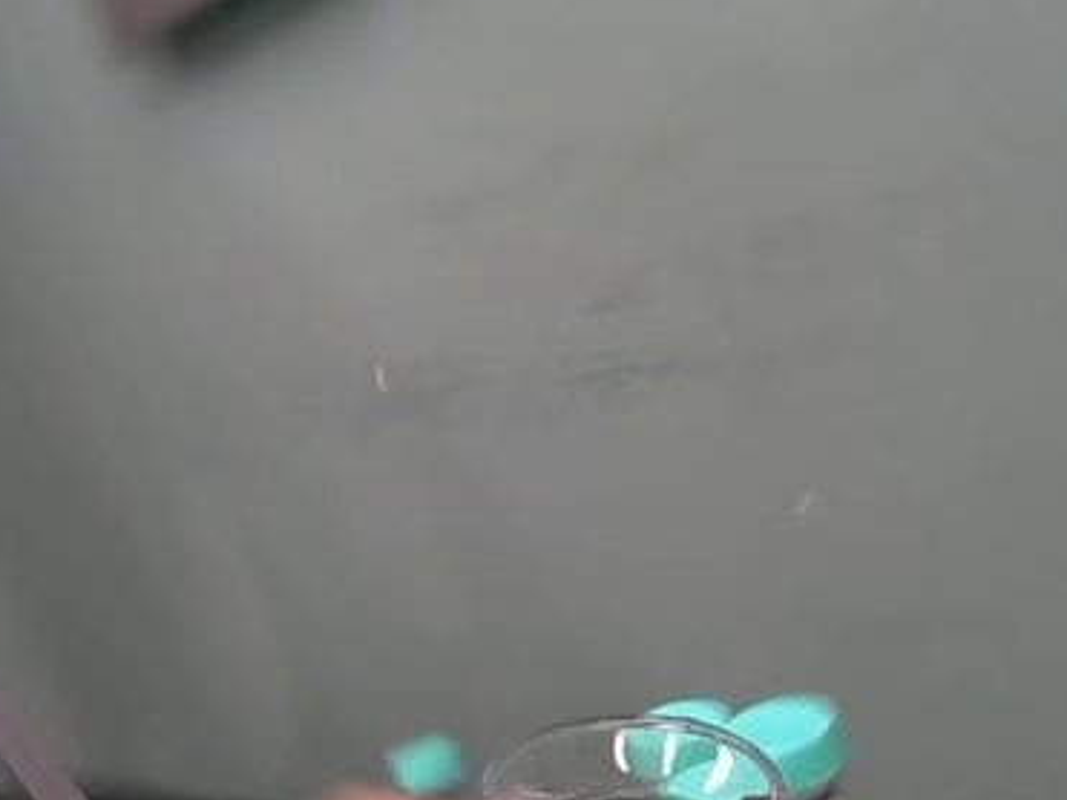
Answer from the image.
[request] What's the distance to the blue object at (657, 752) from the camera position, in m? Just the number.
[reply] 0.151
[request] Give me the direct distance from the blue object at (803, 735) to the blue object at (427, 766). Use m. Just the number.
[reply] 0.127
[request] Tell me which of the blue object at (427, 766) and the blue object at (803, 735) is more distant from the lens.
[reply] blue object at (427, 766)
